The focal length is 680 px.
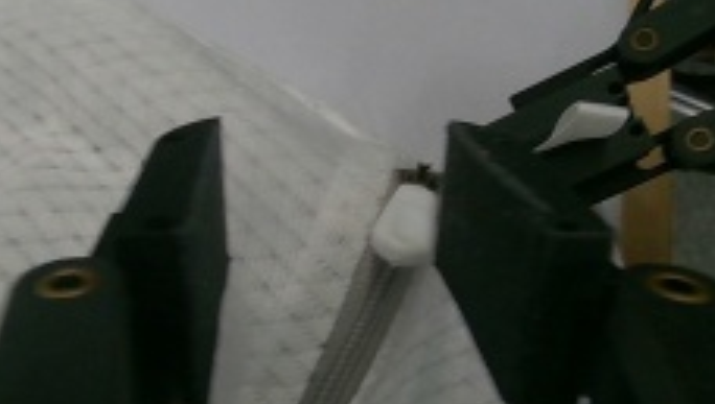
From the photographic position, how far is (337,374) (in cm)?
16.6

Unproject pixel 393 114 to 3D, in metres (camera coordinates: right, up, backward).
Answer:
(0.011, 0.030, -0.234)

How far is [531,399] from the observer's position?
0.271 feet

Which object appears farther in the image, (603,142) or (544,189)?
(603,142)

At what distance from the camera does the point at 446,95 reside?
0.809 feet

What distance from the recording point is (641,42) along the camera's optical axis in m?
0.154

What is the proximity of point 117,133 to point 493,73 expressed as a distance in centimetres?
14.6

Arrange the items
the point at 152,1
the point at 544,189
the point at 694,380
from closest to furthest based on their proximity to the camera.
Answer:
the point at 694,380 → the point at 544,189 → the point at 152,1

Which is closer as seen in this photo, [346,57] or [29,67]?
[29,67]

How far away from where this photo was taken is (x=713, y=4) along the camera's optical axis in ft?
0.489

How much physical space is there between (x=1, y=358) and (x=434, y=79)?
206 millimetres

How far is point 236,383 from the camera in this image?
15.8 centimetres

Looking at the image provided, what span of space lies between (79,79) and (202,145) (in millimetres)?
92

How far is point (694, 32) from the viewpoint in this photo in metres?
0.149

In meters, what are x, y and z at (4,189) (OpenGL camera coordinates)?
(-0.088, 0.003, -0.161)

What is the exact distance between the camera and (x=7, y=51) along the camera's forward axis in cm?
17.6

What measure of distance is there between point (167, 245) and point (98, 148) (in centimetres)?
10.6

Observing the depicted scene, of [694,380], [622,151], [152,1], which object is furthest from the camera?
[152,1]

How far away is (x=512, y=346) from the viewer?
8.4cm

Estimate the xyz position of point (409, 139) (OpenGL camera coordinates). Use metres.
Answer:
(0.016, 0.021, -0.231)

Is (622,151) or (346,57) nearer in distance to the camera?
(622,151)
